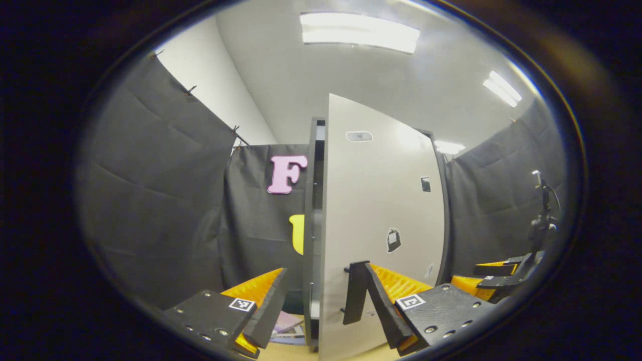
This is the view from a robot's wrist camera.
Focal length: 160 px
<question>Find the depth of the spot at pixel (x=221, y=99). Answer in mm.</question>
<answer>1256 millimetres</answer>
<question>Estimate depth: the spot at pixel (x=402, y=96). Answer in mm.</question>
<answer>1866 millimetres</answer>
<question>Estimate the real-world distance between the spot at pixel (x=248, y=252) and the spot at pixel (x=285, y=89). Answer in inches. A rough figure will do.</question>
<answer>92 inches</answer>
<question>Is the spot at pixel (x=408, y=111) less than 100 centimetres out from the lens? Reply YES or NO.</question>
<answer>NO</answer>
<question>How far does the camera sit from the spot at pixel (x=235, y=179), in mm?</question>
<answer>1110 millimetres</answer>
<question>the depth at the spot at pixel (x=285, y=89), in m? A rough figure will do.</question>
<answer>1.95 metres</answer>
